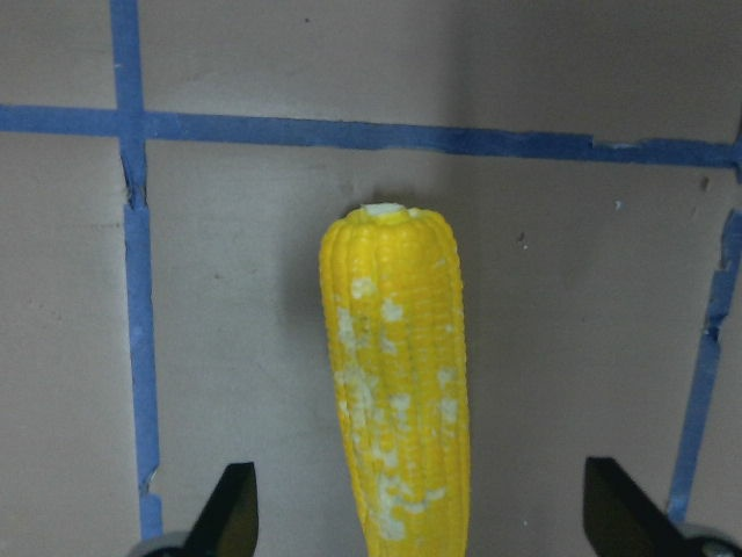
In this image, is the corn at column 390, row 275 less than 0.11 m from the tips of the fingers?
Yep.
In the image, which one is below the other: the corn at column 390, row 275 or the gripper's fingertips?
The gripper's fingertips.
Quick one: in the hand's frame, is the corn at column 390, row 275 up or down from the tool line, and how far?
Up: 0.057 m.
